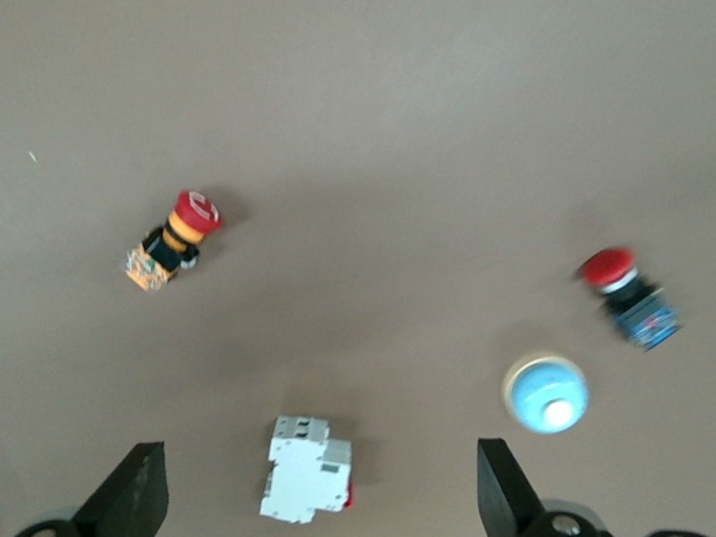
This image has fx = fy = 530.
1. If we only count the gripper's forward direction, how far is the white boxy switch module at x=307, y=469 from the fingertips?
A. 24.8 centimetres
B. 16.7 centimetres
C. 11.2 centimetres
A
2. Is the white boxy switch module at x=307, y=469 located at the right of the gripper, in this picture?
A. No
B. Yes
A
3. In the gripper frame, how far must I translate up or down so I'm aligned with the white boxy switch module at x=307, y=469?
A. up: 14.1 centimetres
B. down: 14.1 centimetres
B
